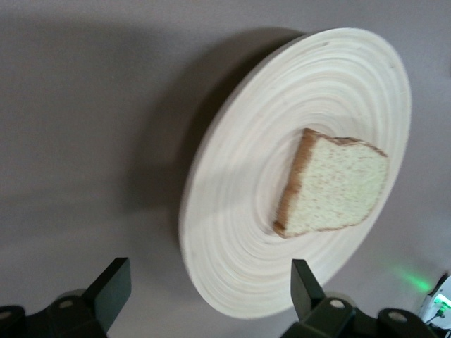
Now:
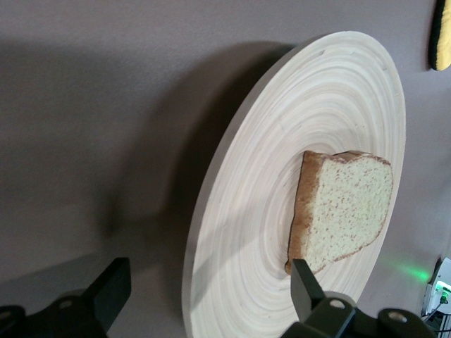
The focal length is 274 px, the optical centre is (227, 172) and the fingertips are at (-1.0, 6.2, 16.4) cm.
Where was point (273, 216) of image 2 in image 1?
[268, 178]
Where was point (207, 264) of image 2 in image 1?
[200, 203]
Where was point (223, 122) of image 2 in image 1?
[231, 87]
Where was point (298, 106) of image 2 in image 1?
[302, 87]
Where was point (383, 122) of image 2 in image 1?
[387, 117]
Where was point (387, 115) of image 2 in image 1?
[391, 110]
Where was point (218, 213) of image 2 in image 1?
[216, 160]
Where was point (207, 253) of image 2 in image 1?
[202, 194]
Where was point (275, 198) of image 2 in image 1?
[272, 163]
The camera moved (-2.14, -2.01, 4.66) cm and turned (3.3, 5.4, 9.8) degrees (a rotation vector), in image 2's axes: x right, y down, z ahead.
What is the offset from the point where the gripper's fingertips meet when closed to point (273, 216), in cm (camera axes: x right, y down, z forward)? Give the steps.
In image 1: (268, 178)
Lens distortion: small
Without the rotation = (268, 178) rotated by (-3.3, -5.4, -9.8) degrees = (244, 189)
Parallax in x = 244 - 273 = -29 px
Pixels from centre = 244 - 227 = 17 px
Depth = (focal length * move right - pixels from centre * move ahead) / parallax = (274 * (-2.14) - 17 * 4.66) / (-29) = (-586.36 - 79.22) / (-29) = -665.58 / (-29) = 23.0 cm
Right of the camera = (x - centre x) * depth / focal length = (273 - 227) * 23.0 / 274 = 3.9 cm
Down from the camera = (y - centre y) * depth / focal length = (216 - 172) * 23.0 / 274 = 3.7 cm
From the fingertips = (right, down, depth) - fingertips = (3.9, 3.7, 23.0) - (-1.0, 6.2, 16.4) = (4.9, -2.5, 6.6) cm
If I closed now, would that point be between the fingertips? no
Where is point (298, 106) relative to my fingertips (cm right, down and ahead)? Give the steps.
In image 1: (302, 87)
Lens distortion: small
Without the rotation = (302, 87) rotated by (-3.3, -5.4, -9.8) degrees = (260, 96)
Parallax in x = 260 - 298 = -38 px
Pixels from centre = 260 - 227 = 33 px
Depth = (focal length * move right - pixels from centre * move ahead) / parallax = (274 * (-2.14) - 33 * 4.66) / (-38) = (-586.36 - 153.78) / (-38) = -740.14 / (-38) = 19.5 cm
Right of the camera = (x - centre x) * depth / focal length = (298 - 227) * 19.5 / 274 = 5.1 cm
Down from the camera = (y - centre y) * depth / focal length = (106 - 172) * 19.5 / 274 = -4.7 cm
From the fingertips = (right, down, depth) - fingertips = (5.1, -4.7, 19.5) - (-1.0, 6.2, 16.4) = (6.1, -10.9, 3.1) cm
If I closed now, would that point be between the fingertips? no
